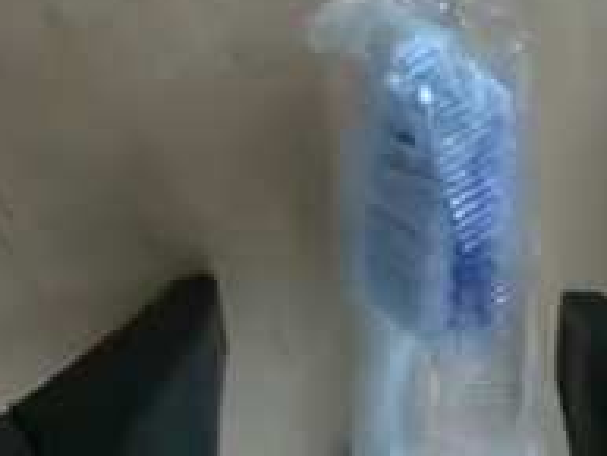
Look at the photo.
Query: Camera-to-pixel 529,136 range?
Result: Approx. 102 mm
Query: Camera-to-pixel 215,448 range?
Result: Approx. 102 mm
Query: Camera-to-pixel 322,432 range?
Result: Approx. 107 mm
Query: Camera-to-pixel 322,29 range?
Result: Approx. 93 mm
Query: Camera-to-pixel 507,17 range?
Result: Approx. 97 mm
